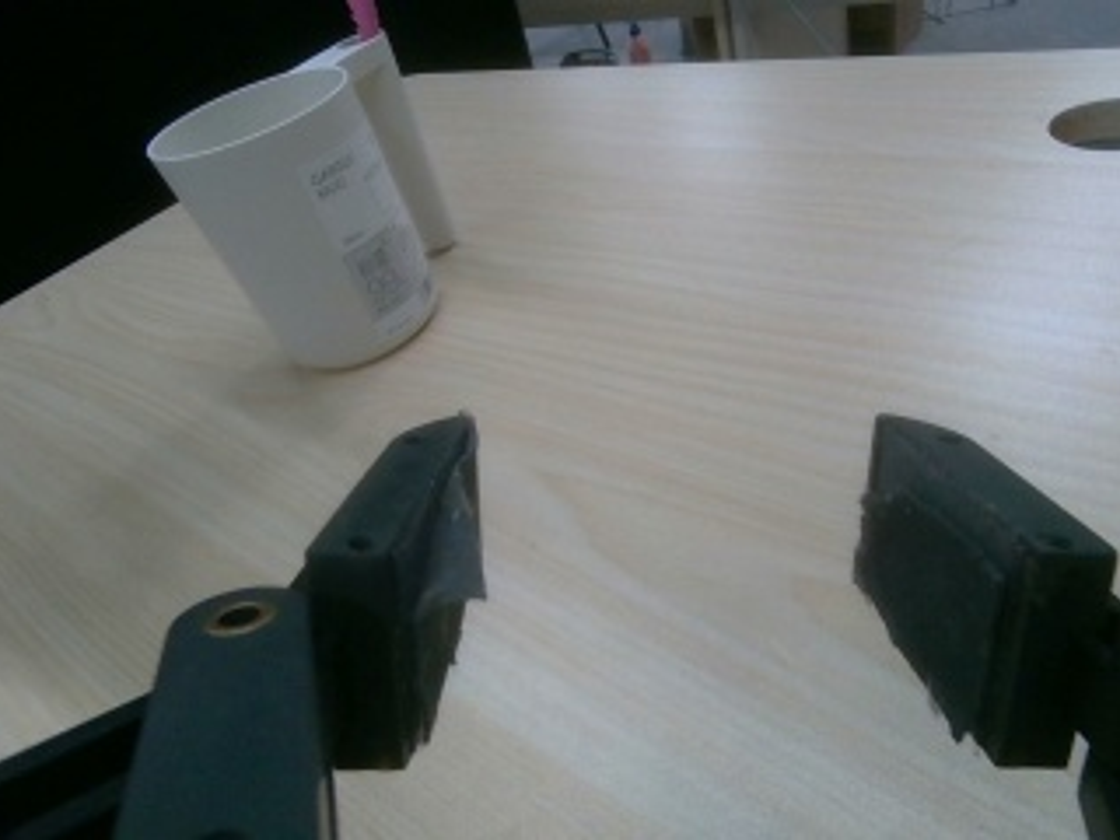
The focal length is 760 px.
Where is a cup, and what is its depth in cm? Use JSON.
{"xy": [267, 159], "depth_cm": 25.0}
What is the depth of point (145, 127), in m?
0.85
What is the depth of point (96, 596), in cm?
24.6
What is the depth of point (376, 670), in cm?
7.0
